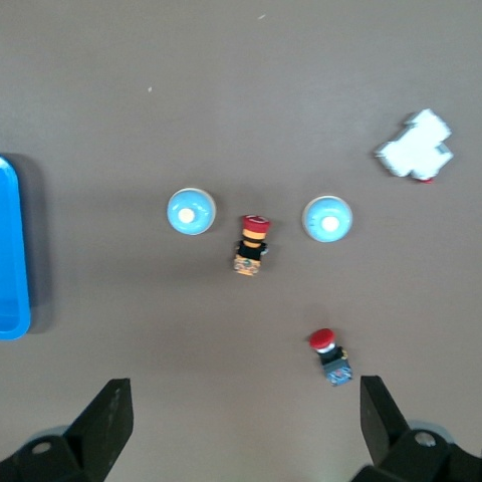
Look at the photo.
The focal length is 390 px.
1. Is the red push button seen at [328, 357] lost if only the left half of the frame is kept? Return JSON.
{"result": "yes"}
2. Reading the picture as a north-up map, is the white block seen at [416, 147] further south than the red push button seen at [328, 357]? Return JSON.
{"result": "no"}
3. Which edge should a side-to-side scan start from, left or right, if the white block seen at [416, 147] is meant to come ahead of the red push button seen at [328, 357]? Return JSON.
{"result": "right"}
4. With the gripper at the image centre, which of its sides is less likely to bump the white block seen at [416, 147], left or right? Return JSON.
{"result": "left"}
